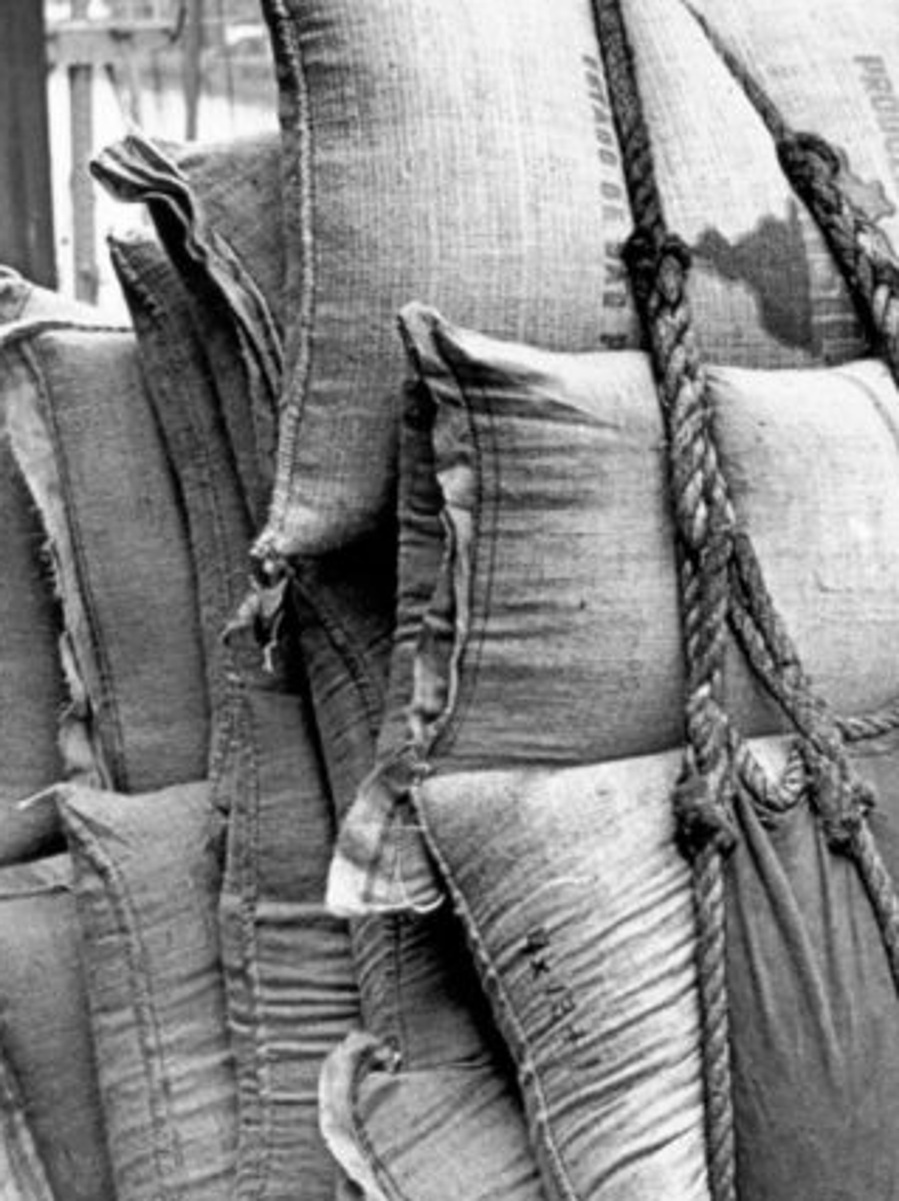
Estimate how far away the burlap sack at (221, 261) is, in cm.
386.5
